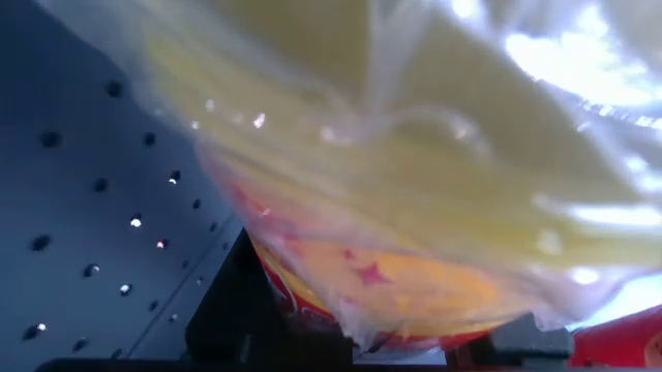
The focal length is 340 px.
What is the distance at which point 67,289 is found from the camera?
0.117m

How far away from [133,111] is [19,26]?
1.50 inches

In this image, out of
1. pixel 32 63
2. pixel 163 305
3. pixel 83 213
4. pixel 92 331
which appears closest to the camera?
pixel 32 63

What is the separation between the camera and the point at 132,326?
6.06 inches

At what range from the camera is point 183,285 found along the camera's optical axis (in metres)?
0.178

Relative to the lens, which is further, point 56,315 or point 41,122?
point 56,315

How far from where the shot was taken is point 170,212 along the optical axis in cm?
14.9

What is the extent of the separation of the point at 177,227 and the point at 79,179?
0.056 m

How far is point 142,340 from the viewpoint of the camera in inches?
6.44

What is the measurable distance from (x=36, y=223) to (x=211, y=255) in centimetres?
9.9

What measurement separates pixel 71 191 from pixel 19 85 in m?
0.035

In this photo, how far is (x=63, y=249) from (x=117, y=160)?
0.034m

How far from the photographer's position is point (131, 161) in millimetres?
122

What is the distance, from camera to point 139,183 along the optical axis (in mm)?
128

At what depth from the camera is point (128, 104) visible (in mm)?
112

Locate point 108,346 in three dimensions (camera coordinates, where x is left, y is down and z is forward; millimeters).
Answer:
(98, 68, 144)

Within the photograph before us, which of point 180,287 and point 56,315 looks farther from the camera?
point 180,287

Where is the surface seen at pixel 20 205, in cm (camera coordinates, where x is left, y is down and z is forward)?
(8.8, 0.4, 9.3)

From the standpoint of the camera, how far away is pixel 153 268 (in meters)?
0.152

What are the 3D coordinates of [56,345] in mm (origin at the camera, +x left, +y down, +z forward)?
(101, 57, 120)

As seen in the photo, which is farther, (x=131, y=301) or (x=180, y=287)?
(x=180, y=287)

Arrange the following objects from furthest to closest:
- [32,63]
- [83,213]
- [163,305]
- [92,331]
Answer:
[163,305]
[92,331]
[83,213]
[32,63]

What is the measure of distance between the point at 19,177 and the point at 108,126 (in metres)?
0.028
